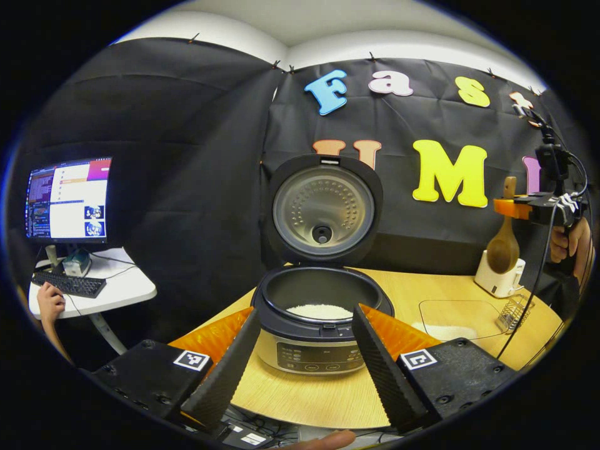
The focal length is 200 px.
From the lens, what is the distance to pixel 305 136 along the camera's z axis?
995 mm

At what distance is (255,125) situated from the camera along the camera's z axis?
3.223ft

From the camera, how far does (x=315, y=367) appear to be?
0.22 m

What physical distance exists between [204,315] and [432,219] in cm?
121.9

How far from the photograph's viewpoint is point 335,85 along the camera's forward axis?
875 millimetres

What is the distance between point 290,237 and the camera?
40.4cm

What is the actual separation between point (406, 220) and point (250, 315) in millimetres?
801

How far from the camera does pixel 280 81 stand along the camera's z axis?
1.01 metres

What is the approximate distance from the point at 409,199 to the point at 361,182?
0.53 meters

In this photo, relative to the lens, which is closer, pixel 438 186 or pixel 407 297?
pixel 407 297

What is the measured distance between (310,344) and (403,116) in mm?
1029

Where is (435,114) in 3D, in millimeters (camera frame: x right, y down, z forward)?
(624, -596, 622)

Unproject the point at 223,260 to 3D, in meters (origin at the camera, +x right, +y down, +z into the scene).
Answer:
(-0.390, 0.202, 0.941)

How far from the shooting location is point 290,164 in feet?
1.12

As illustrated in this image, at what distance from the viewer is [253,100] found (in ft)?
3.04

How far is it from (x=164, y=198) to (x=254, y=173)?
51.4 centimetres

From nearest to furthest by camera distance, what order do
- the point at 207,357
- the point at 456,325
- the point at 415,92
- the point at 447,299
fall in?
the point at 207,357 < the point at 456,325 < the point at 447,299 < the point at 415,92

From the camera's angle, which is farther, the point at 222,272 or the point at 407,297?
the point at 222,272

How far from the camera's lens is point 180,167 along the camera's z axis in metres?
0.71

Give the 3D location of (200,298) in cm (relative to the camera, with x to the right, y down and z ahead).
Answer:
(-50.3, 41.2, 84.0)

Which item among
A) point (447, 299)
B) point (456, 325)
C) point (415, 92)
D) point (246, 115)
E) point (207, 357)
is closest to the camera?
point (207, 357)

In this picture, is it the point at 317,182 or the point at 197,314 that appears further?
the point at 197,314

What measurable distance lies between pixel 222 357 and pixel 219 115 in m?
1.07
